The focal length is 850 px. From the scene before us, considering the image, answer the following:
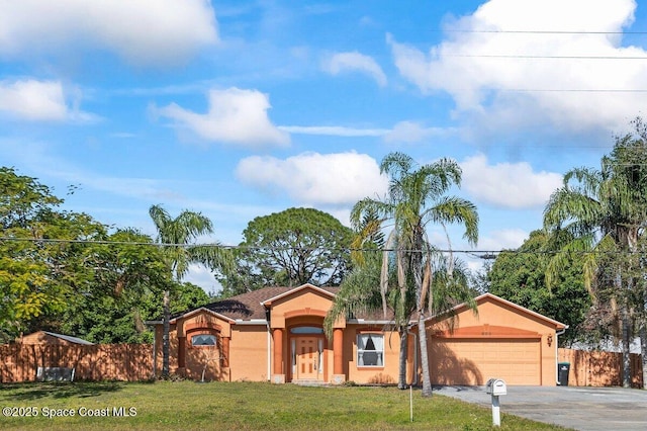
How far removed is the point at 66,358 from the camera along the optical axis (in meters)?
40.2

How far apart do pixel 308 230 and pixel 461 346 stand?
82.5ft

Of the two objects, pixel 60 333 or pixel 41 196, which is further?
pixel 60 333

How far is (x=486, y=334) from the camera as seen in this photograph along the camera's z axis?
124ft

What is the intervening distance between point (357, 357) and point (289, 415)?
51.0 ft

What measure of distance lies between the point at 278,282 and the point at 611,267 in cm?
3232

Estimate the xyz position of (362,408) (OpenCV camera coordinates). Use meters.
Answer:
(1.14, 5.65, 24.98)

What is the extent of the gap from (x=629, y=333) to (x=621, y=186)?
6.68m

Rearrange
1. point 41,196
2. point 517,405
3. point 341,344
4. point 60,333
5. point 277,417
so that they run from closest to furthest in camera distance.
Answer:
point 277,417 → point 517,405 → point 41,196 → point 341,344 → point 60,333

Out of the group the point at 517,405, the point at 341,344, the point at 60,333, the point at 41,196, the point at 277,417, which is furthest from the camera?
the point at 60,333

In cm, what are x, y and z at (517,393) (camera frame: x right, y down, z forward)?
(734, 673, 3231)

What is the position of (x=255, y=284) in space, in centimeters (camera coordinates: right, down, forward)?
(-520, 527, 6488)

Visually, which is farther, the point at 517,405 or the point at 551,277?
the point at 551,277

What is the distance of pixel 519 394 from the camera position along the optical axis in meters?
31.8

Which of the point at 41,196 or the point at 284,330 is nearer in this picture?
the point at 41,196

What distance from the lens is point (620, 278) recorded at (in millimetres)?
34656

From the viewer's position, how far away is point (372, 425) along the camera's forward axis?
20859 mm

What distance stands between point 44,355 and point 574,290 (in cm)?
2974

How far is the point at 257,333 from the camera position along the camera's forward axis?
3919 centimetres

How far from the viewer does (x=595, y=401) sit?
92.5 feet

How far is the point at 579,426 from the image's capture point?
67.5 ft

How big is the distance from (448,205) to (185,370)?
647 inches

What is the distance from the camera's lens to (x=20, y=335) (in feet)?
160
